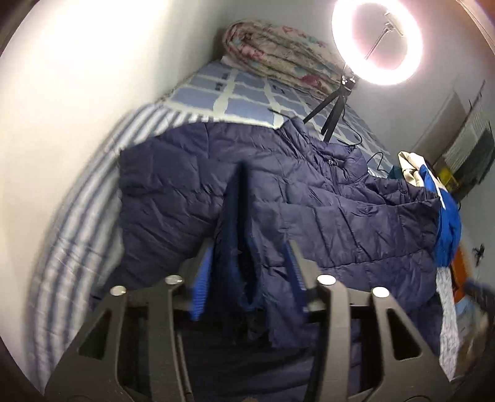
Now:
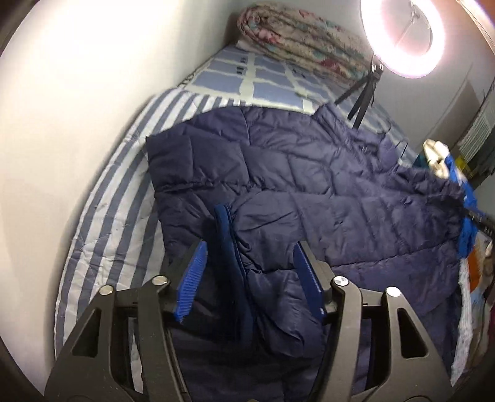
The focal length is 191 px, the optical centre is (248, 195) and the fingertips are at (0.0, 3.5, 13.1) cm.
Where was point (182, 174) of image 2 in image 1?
[142, 181]
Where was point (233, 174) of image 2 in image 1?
[185, 182]
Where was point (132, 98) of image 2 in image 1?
[112, 112]
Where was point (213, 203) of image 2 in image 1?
[164, 205]
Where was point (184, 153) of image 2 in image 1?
[146, 164]
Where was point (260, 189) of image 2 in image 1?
[208, 195]
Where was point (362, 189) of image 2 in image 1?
[320, 199]
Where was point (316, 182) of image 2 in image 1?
[267, 191]
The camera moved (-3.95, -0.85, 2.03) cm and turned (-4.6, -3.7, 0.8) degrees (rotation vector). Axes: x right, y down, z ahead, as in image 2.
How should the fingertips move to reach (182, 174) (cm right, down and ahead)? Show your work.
Match in image 1: (142, 181)
Lens distortion: too large to triangulate
Depth ~ 16.4 cm
Right of the camera ~ -5.9 cm
Down from the camera ~ -1.9 cm
Offset = (right, down, depth) - fingertips = (-5.9, -1.9, 16.4) - (0.0, 3.5, 13.1) = (-5.9, -5.4, 3.3) cm
Between the fingers? no
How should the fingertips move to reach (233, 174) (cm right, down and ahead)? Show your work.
Match in image 1: (185, 182)
Lens distortion: too large to triangulate
Depth ~ 17.7 cm
Right of the camera = (x - centre x) * depth / focal length = (233 - 248) * 17.7 / 191 = -1.4 cm
Down from the camera = (y - centre y) * depth / focal length = (174 - 195) * 17.7 / 191 = -1.9 cm
Offset = (right, down, depth) - fingertips = (-1.4, -1.9, 17.7) - (0.0, 3.5, 13.1) = (-1.4, -5.4, 4.6) cm
Between the fingers? no
